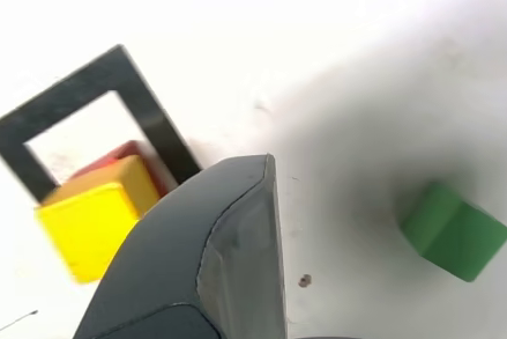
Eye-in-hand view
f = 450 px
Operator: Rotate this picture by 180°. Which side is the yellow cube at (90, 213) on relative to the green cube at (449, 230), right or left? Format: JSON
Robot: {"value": "right"}
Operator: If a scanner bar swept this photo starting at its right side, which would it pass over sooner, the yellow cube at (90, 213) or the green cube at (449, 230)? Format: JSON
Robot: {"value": "the green cube"}
